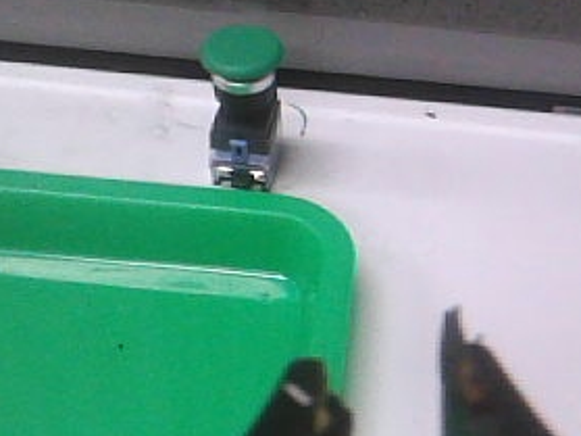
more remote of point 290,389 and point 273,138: point 273,138
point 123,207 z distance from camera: 46.1 centimeters
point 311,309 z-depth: 43.5 centimeters
